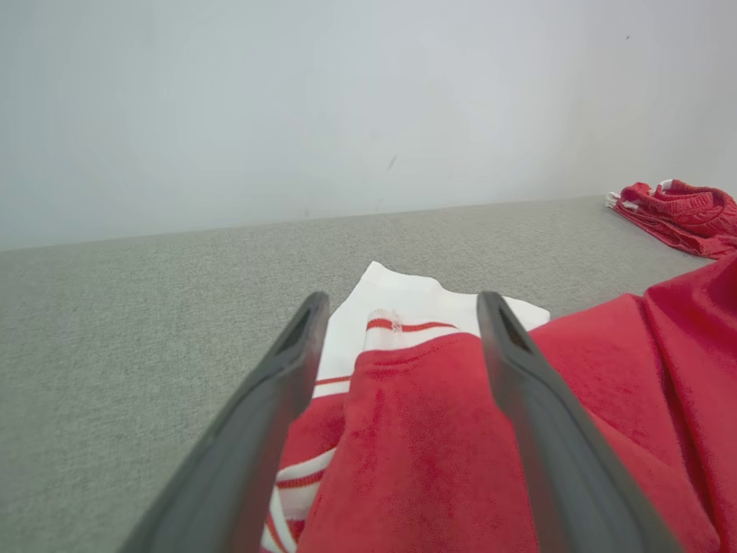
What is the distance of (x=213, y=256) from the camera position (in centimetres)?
26.0

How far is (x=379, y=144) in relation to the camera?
46.4 cm

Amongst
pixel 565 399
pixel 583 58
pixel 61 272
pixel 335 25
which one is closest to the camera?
pixel 565 399

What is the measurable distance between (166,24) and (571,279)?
40.5 centimetres

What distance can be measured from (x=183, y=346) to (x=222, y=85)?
0.29m

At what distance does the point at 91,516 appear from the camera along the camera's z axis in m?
0.12

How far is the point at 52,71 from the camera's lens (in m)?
0.32

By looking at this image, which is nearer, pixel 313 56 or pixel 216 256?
pixel 216 256

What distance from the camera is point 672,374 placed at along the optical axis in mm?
173

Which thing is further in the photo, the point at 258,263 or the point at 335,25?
the point at 335,25

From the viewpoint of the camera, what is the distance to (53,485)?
132mm

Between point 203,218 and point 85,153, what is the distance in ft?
0.40

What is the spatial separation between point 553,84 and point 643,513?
0.59 metres

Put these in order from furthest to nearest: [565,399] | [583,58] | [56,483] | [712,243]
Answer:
[583,58]
[712,243]
[56,483]
[565,399]

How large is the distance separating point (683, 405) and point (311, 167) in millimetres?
408

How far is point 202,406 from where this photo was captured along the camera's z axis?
160 millimetres

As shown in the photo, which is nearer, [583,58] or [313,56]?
[313,56]

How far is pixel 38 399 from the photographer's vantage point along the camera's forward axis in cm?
15.8

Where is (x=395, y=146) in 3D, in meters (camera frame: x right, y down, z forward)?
(0.034, -0.166, 0.474)

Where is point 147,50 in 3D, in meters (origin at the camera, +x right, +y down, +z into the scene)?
(-0.199, -0.203, 0.336)

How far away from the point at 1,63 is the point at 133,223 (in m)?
0.17

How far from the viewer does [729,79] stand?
2.035ft

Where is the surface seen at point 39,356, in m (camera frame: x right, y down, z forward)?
(-0.150, 0.037, 0.175)
